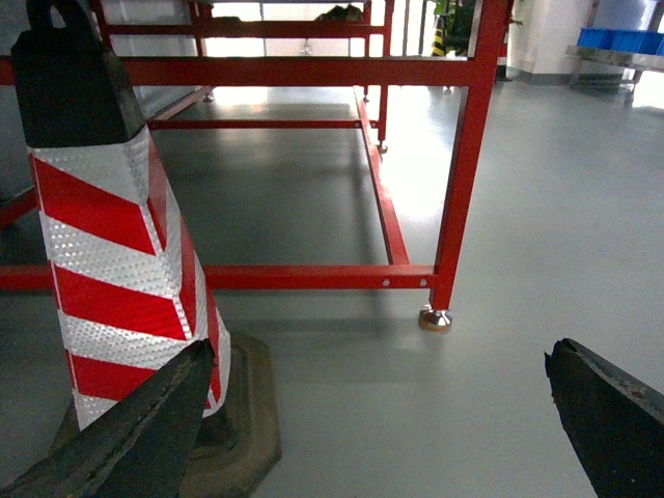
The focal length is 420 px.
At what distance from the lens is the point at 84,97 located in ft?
1.40

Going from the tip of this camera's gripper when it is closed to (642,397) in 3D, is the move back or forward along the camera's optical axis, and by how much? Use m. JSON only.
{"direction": "back", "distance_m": 0.022}

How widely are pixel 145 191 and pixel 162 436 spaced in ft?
1.51

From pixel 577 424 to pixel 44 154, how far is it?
0.52 metres

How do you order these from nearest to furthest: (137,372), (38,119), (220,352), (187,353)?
(187,353) < (38,119) < (137,372) < (220,352)

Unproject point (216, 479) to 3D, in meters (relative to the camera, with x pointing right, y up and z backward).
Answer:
(-0.181, -0.327, -0.607)

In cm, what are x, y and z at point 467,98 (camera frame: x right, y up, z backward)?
(20.7, 25.9, -67.3)

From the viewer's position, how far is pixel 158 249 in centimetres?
49.9

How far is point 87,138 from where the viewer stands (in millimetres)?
437

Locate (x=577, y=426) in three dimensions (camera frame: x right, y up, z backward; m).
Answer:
(0.051, -0.037, -0.089)

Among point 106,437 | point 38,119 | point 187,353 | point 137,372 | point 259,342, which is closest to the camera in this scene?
point 106,437

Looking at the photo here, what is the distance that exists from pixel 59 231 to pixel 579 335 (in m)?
0.98

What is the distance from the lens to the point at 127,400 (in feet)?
0.25

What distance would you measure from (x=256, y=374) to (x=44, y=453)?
35.4cm

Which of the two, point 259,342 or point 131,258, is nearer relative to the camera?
point 131,258

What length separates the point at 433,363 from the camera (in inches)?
33.38

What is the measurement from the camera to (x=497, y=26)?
60.9 cm

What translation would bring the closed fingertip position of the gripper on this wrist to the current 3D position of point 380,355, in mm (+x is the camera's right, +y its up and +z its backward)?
(75, -182, -767)

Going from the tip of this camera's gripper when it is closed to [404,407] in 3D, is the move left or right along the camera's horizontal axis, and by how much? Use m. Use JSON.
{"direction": "right", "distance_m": 0.108}

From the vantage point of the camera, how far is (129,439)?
0.07 metres

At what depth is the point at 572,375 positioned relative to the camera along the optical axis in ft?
0.30

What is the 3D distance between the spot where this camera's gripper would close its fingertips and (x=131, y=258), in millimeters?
470

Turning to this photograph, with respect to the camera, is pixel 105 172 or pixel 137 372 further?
pixel 137 372

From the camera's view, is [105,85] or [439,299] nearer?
[105,85]

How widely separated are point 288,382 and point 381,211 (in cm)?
54.5

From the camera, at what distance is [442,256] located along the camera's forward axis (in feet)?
2.77

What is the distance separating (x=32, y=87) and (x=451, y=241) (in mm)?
682
